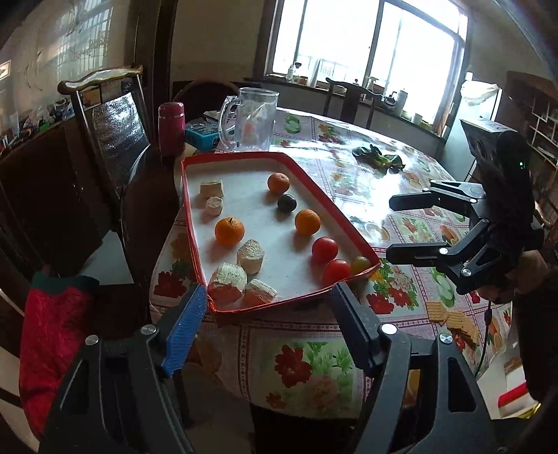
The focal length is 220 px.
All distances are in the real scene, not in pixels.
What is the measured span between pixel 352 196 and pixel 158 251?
35.4cm

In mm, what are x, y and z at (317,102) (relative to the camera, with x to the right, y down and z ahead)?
(396, -1016, 1475)

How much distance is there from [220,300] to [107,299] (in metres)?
0.378

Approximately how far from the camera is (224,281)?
0.608ft

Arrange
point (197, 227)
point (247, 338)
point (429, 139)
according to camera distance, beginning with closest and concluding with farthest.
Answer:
1. point (247, 338)
2. point (197, 227)
3. point (429, 139)

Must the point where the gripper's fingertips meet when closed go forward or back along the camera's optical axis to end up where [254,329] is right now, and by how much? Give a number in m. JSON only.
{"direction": "forward", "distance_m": 0.060}

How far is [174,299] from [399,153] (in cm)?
77.3

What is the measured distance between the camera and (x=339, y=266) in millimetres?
224

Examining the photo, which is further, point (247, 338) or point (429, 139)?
point (429, 139)

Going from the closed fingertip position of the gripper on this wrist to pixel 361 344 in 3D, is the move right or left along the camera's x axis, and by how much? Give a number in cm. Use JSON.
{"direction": "right", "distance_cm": 3.8}

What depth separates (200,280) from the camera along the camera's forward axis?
188 millimetres

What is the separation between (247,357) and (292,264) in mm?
120

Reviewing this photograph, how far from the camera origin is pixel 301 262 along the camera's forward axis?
0.256 meters

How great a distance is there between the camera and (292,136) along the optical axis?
1.784 ft

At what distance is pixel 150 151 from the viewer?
1.643 feet

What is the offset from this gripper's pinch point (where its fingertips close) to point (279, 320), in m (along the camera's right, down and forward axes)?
(0.012, 0.055, 0.069)

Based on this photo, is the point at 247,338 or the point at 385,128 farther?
the point at 385,128

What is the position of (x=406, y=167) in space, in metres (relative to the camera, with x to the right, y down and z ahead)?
(0.449, -0.201, 0.570)

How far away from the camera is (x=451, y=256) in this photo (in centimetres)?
11.0

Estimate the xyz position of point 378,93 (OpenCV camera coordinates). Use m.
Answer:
(0.935, -1.151, 1.381)

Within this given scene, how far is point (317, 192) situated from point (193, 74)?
1.827m

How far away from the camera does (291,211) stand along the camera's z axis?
0.319 m

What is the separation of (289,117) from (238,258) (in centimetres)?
52.4

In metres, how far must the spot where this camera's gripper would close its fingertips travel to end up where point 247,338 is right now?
0.090

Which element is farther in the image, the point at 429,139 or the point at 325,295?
the point at 429,139

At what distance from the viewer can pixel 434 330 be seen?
0.196 metres

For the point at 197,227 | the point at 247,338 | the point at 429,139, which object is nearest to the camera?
the point at 247,338
